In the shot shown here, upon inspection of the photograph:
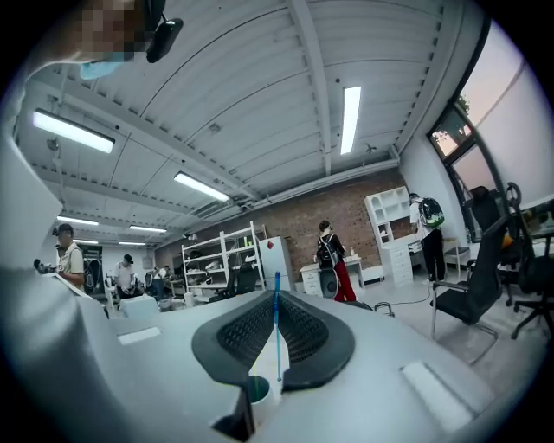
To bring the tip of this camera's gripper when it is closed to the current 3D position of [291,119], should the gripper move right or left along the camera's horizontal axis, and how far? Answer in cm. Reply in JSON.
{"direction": "right", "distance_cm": 22.7}

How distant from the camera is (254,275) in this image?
2.726 m

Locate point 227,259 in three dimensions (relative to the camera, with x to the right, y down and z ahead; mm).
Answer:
(-1291, 852, 3325)

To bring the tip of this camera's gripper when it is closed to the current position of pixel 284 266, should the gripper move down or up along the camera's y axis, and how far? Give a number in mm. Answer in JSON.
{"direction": "down", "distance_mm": 789}

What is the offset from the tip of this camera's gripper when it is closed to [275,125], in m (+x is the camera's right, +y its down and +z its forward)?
(0.002, -1.541, 1.554)

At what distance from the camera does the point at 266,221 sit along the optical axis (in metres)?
3.723

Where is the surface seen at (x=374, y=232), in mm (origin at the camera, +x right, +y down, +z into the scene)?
(2243, 121, 2605)

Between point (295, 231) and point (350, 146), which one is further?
point (295, 231)

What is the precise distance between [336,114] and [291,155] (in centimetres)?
107.9

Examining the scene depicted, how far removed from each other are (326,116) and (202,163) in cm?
200.8

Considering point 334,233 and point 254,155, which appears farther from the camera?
point 334,233

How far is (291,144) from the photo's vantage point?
6.868 ft

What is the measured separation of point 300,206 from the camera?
339.0 centimetres

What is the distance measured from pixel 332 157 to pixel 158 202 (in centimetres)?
438.1

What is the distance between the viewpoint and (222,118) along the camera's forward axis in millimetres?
1356

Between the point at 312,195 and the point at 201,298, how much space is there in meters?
4.646

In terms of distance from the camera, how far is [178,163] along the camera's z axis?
1.856 metres

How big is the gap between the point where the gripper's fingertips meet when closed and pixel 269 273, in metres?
2.930

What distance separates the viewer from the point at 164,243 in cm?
528.5

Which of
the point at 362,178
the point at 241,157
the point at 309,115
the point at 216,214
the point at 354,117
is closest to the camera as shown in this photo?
the point at 354,117

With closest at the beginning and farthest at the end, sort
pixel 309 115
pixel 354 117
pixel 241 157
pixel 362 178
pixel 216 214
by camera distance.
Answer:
pixel 354 117, pixel 309 115, pixel 241 157, pixel 362 178, pixel 216 214

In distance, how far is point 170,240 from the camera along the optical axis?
199.97 inches

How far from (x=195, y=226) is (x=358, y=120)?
5.903 meters

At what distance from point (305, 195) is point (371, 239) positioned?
6.379ft

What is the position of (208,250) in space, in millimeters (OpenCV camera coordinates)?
(-2385, 826, 4309)

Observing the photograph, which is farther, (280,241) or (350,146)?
(280,241)

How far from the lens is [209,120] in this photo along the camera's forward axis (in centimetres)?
133.5
